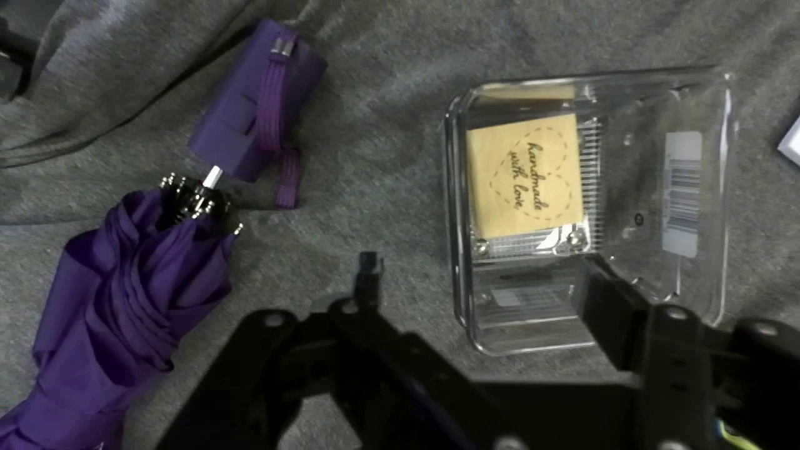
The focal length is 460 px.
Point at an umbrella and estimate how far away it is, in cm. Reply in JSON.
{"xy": [131, 294], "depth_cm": 21.2}
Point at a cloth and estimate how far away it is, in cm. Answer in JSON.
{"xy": [382, 200], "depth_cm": 27.0}
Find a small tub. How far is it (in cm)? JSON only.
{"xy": [594, 190], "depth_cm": 27.0}
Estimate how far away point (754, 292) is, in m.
0.298
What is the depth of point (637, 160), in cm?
25.7
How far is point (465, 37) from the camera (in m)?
0.254
